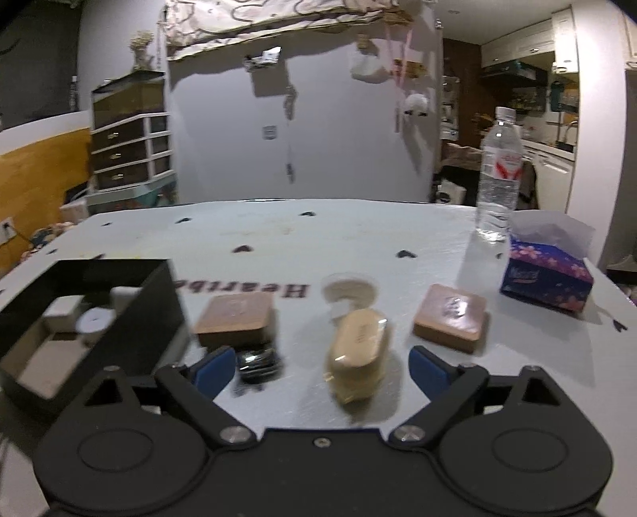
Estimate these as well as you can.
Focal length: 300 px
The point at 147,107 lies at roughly 88.8cm from the camera.
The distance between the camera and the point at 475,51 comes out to 221.6cm.
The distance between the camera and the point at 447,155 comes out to 99.2cm.
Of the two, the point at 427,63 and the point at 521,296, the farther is the point at 427,63.
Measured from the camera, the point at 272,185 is 117.9cm away.
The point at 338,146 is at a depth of 107.9cm.
